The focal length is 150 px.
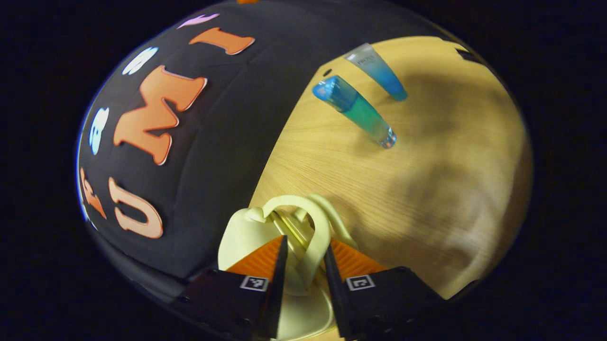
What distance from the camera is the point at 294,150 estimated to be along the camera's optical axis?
506 mm

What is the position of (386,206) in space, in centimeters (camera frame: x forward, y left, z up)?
(19.4, -12.1, -5.4)

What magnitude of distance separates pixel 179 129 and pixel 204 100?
0.493 feet

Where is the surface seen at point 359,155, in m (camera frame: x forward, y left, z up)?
(0.273, -0.107, 0.040)

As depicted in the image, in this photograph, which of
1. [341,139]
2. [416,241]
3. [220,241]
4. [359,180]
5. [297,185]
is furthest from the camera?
[220,241]

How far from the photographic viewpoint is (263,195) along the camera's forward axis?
0.57m

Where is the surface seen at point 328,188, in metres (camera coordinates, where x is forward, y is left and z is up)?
(0.311, -0.053, -0.034)

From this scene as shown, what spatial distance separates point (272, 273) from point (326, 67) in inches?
33.74

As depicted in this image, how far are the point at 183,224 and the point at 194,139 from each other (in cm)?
42.3

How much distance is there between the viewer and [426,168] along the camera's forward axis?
16.1cm

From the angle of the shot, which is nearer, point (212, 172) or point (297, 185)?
point (297, 185)

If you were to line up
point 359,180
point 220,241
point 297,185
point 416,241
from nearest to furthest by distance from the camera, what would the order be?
point 416,241
point 359,180
point 297,185
point 220,241

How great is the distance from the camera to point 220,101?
17.68 inches

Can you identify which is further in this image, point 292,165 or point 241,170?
point 241,170

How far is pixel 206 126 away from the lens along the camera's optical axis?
0.45 metres

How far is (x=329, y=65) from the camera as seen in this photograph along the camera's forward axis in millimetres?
561

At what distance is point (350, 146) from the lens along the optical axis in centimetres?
30.2

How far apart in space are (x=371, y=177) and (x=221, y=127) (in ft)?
1.75

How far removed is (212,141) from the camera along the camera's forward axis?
48.8 centimetres

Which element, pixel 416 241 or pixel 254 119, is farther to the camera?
pixel 254 119

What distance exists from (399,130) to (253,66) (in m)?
0.61

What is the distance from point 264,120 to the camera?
58.9 centimetres

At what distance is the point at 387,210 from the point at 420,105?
21.6 centimetres
